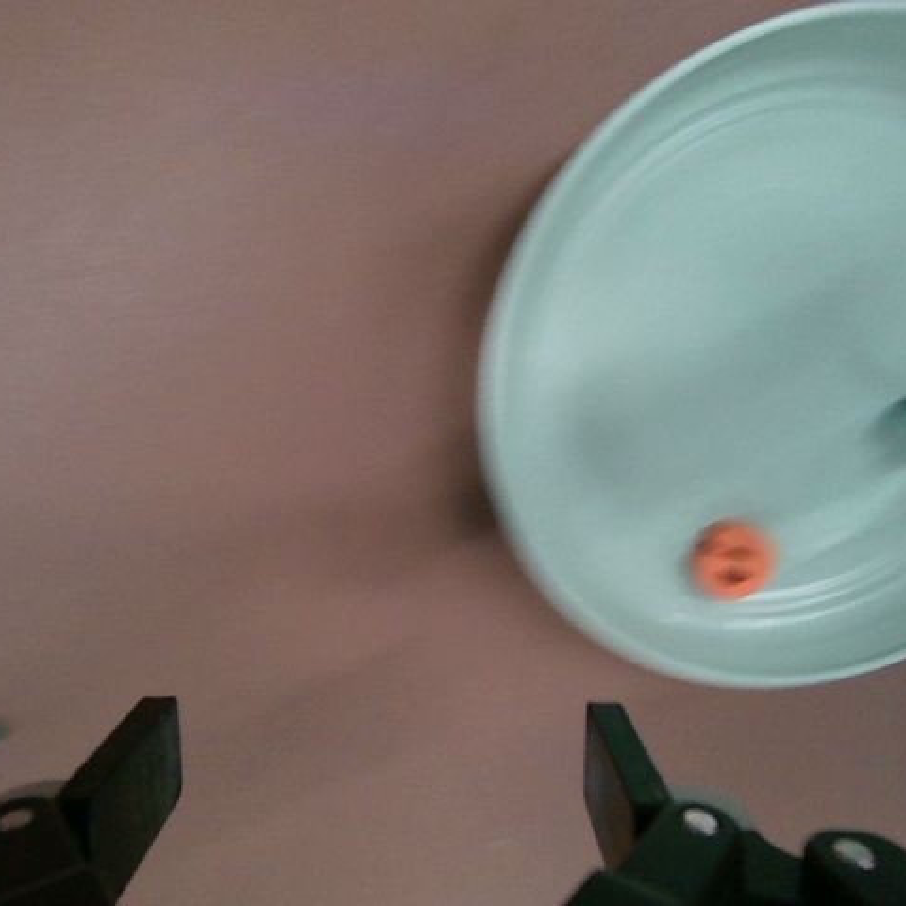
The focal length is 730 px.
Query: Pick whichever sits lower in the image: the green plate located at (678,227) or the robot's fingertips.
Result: The robot's fingertips.
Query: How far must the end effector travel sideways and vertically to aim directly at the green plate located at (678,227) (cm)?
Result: 8 centimetres right, 12 centimetres up.
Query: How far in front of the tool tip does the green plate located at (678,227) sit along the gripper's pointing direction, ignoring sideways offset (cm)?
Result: 6 centimetres.
